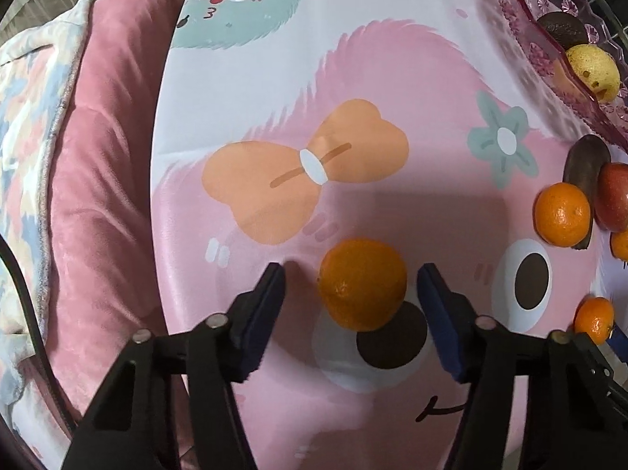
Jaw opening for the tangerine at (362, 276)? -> 36 millimetres.
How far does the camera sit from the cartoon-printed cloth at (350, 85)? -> 153 millimetres.
